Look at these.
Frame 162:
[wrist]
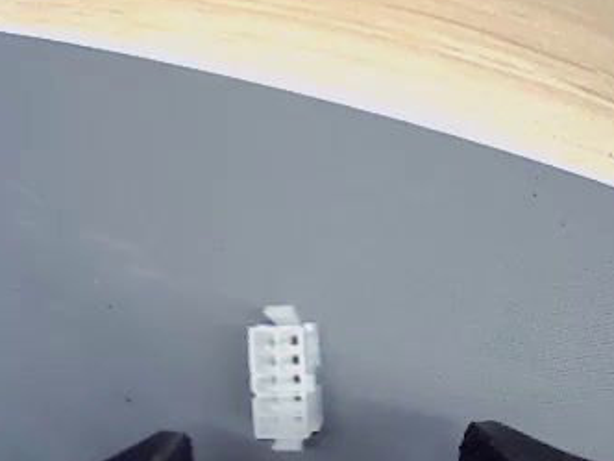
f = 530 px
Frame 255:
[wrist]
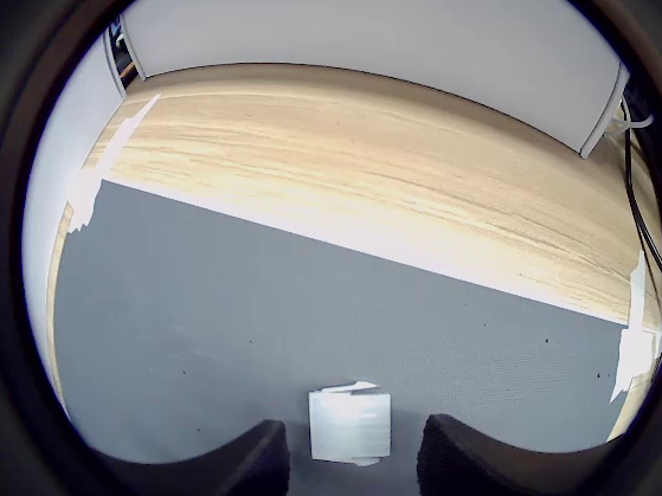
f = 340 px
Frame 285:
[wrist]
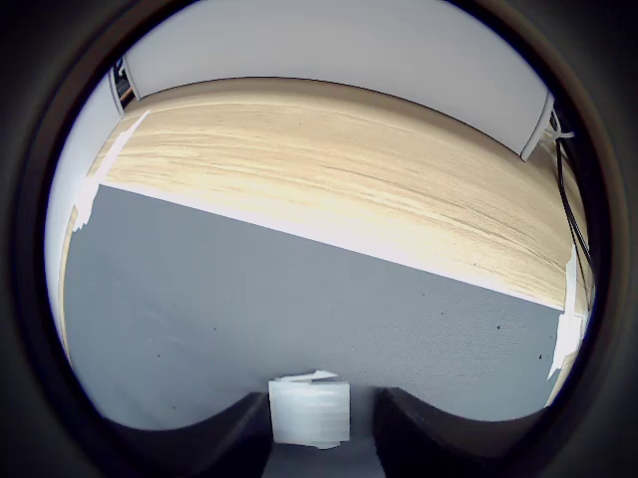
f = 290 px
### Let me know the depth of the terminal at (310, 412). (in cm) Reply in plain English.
Roughly 6.8 cm from the viewpoint.

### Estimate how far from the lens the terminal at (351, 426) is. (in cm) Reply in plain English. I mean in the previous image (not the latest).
Its depth is about 9.4 cm.

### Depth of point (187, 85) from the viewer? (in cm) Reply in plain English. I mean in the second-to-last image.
Somewhere near 17.6 cm.

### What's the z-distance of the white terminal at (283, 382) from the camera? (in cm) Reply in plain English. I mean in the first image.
Around 10.1 cm.

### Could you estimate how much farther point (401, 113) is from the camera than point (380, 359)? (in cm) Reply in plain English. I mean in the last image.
By about 4.3 cm.

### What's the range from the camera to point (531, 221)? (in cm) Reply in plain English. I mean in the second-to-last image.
The depth is 11.6 cm.

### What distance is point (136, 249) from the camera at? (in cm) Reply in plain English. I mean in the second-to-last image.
The depth is 13.0 cm.

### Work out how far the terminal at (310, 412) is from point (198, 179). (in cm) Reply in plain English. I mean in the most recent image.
Best guess: 10.8 cm.

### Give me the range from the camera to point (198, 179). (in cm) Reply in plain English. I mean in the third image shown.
It's 11.6 cm away.

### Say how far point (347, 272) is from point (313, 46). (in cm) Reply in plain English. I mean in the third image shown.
I get 11.9 cm.

